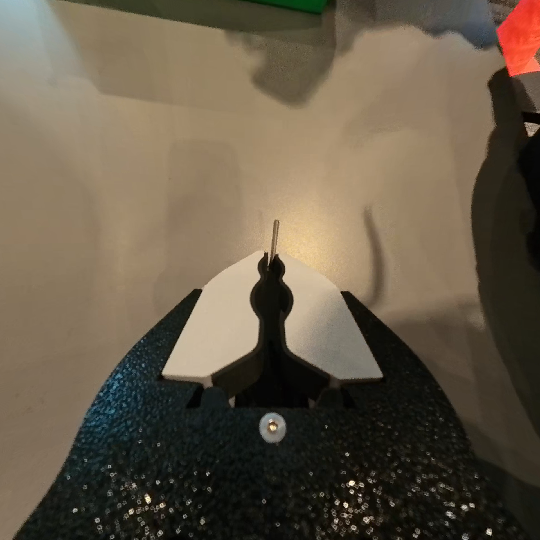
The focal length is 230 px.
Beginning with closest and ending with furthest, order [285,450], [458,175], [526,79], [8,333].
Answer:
[285,450], [8,333], [458,175], [526,79]

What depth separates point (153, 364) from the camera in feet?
0.218

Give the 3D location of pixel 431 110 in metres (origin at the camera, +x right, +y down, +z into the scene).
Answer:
(0.144, -0.143, 0.202)

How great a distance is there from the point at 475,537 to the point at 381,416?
0.021 m

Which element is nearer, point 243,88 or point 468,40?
point 243,88

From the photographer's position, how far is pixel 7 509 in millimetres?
102

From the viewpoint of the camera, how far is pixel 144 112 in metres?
0.168

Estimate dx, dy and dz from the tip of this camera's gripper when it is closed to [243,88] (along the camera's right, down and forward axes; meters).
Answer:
(-0.022, -0.140, 0.041)

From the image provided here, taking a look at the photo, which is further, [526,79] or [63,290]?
[526,79]

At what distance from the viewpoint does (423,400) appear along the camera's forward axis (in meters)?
0.059

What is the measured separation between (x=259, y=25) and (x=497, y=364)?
0.330 m

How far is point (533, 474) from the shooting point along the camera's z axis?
130 millimetres

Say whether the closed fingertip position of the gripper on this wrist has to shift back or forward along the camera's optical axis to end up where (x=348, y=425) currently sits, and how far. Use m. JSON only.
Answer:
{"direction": "back", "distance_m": 0.094}

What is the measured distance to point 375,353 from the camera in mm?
71

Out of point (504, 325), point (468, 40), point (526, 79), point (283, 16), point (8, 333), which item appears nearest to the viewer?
point (8, 333)

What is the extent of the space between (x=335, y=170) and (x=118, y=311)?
176 millimetres

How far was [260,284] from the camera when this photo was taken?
10.1cm

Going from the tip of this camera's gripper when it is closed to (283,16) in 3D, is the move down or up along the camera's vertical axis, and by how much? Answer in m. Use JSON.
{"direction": "up", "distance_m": 0.231}

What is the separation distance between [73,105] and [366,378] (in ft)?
0.808

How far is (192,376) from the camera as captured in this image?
0.209 ft

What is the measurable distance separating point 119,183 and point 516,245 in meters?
0.292

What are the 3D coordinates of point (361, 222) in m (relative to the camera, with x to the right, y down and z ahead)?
(0.066, -0.034, 0.164)

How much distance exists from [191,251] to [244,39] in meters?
0.202

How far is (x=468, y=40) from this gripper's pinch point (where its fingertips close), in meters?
0.321

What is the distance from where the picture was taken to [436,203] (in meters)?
0.176

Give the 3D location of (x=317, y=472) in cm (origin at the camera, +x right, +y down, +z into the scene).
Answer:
(0.9, 3.9, 4.3)

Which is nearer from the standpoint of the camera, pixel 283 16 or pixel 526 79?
pixel 283 16
